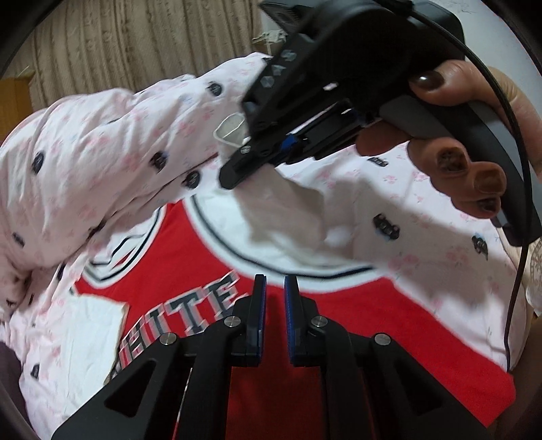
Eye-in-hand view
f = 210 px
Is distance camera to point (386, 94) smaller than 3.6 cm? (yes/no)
no
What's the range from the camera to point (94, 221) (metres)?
0.207
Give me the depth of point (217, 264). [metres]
0.175
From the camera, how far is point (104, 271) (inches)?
7.4
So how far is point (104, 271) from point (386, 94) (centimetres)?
30.7
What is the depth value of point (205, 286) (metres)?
0.159
